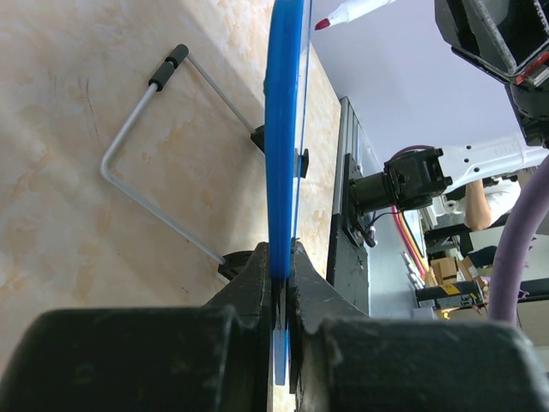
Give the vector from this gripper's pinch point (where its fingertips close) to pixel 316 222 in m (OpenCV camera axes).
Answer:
(0.049, 0.002, 0.291)

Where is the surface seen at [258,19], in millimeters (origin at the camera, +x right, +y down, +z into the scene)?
(-27, -253, 449)

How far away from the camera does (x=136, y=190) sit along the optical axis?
206 mm

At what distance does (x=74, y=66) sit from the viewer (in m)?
0.190

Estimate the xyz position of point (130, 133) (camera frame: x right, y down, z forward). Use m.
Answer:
(-0.095, -0.047, 0.214)

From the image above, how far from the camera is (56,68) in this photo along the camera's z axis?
0.181 meters

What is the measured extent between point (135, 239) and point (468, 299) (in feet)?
2.665

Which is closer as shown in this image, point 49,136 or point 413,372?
point 413,372

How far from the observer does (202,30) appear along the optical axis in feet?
1.048

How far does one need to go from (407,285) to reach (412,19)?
0.586 metres

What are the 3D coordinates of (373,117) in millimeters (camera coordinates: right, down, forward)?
(230, -217, 811)

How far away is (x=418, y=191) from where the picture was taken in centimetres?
50.2

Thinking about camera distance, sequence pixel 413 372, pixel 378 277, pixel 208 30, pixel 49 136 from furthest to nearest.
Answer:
pixel 378 277 → pixel 208 30 → pixel 49 136 → pixel 413 372

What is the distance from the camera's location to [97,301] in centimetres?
16.7

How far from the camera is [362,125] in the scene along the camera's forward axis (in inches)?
32.75

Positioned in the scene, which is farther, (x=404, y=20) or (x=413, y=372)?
(x=404, y=20)

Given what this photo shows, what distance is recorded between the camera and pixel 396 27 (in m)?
0.664

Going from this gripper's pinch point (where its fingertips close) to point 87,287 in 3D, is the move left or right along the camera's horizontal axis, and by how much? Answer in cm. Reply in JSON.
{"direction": "left", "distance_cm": 9.6}

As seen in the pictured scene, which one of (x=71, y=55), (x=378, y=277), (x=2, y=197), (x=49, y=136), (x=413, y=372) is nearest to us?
(x=413, y=372)

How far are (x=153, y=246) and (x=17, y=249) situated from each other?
73 mm

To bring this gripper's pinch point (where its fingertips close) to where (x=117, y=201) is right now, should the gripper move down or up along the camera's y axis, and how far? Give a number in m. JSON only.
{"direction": "up", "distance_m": 0.022}

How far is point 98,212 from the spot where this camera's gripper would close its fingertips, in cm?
10.5

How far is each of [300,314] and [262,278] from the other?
2.9 centimetres

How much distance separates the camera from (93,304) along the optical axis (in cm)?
16.6

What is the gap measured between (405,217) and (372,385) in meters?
1.012

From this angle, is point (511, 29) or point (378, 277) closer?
point (511, 29)

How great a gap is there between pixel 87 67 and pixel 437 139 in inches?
31.98
